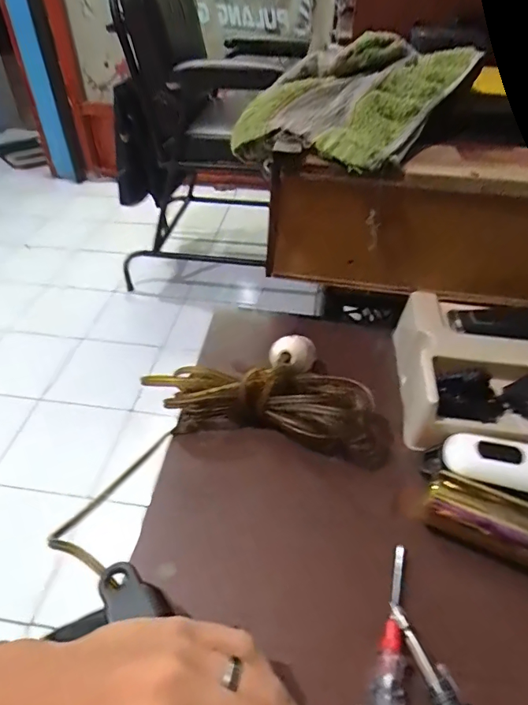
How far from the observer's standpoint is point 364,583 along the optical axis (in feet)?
0.956

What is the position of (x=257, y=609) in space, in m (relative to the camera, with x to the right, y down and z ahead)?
(-0.004, 0.159, 0.280)

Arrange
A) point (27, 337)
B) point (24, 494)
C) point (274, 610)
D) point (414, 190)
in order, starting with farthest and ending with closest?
point (27, 337) → point (24, 494) → point (414, 190) → point (274, 610)

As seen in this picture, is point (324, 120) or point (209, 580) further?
point (324, 120)

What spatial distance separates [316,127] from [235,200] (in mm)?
2075

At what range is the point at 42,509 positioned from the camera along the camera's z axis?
1.300m

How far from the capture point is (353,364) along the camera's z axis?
41.8 cm

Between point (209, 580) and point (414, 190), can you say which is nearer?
point (209, 580)

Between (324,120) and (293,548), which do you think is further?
(324,120)

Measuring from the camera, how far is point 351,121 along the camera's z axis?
392mm

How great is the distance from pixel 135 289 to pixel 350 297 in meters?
1.507

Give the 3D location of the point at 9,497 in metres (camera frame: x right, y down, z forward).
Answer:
(-0.715, 0.409, 1.270)

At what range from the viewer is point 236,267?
1.963 m

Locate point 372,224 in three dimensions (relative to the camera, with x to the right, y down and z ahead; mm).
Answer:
(92, -108, 382)

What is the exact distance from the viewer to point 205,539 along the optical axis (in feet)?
0.993

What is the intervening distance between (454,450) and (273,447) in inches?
5.24

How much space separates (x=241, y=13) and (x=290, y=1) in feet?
0.831

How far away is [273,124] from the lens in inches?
15.16

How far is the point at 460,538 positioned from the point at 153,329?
6.103 feet

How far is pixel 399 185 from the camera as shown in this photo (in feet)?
1.172

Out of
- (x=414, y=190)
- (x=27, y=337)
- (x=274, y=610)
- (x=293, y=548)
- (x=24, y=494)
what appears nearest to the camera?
(x=274, y=610)

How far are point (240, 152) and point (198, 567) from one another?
0.355 m

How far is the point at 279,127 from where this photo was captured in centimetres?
38.1
